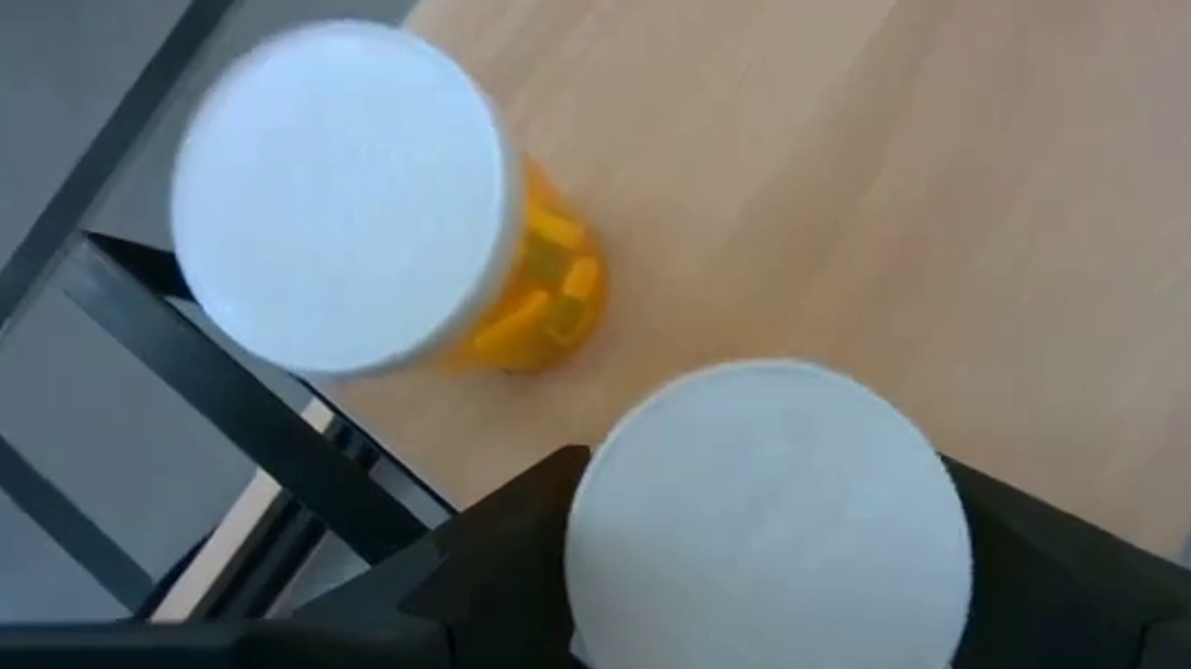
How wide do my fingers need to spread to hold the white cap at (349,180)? 4.2 centimetres
